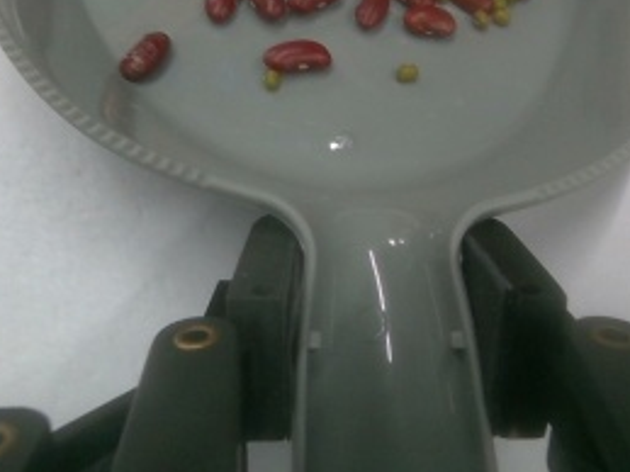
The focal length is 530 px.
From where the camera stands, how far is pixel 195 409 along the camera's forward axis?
58 mm

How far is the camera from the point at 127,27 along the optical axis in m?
0.13

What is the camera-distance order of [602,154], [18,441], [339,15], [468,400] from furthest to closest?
[339,15] > [602,154] > [468,400] > [18,441]

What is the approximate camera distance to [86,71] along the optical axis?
115 millimetres

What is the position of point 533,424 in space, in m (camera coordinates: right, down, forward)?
(0.032, 0.028, 0.078)

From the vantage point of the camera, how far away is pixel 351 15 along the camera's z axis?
0.15 meters

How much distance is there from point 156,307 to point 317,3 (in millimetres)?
91

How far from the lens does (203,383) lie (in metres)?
0.06

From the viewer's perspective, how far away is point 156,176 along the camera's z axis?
0.411ft

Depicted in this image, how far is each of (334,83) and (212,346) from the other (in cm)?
8.7

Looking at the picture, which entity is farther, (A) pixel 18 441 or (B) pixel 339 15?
(B) pixel 339 15

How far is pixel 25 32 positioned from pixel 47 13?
0.02 m

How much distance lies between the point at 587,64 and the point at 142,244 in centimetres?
12.6

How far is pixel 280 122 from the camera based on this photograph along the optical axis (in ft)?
0.41

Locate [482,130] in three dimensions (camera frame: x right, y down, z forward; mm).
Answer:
(43, -27, 134)

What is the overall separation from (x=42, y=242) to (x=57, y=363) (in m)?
0.03

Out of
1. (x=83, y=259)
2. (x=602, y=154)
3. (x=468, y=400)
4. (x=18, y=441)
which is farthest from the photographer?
(x=83, y=259)

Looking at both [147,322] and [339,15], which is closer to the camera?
[147,322]

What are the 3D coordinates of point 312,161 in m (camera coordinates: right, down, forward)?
(-0.001, -0.017, 0.121)

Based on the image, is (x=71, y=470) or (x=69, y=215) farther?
(x=69, y=215)

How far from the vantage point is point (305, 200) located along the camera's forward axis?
10.5 centimetres

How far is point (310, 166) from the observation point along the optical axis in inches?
4.74

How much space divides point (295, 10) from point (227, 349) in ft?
0.35
